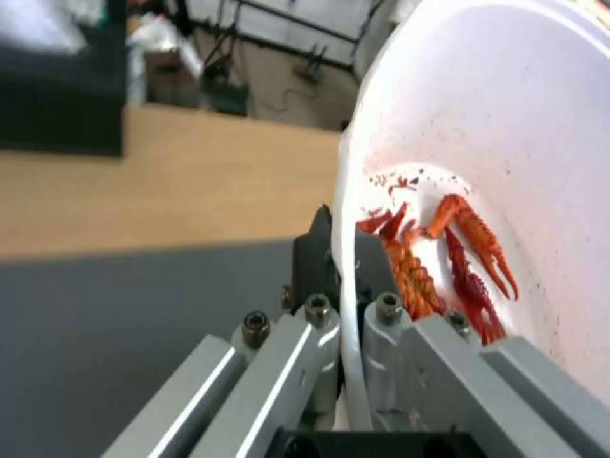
**Along the optical axis, what's the offset from the scraps at pixel (464, 275) to the point at (18, 156)? Report lengths in millimeters.**
177 millimetres.

**Ranking the point at (276, 102) and the point at (173, 53) by distance from the camera, which comes out farther?**
The point at (276, 102).

**Guess how far the point at (250, 23) is from the lens. Report lengths in millimeters.**
2810 millimetres.

**Is the point at (265, 87) at a shallower depth than the point at (568, 89)? Write 1 for yes and 0 for no.**
0

**How far apart, point to point, are the scraps at pixel (464, 275) and the point at (265, 87)? Report lengths in millimeters.**
2592 millimetres.

**Tell me the distance from the viewpoint to the point at (565, 242). Report lengths in millimeters.**
218 millimetres.

**How far does the point at (565, 242) sit from the point at (173, 53)? Report lengths in millimeters.**
946 millimetres.

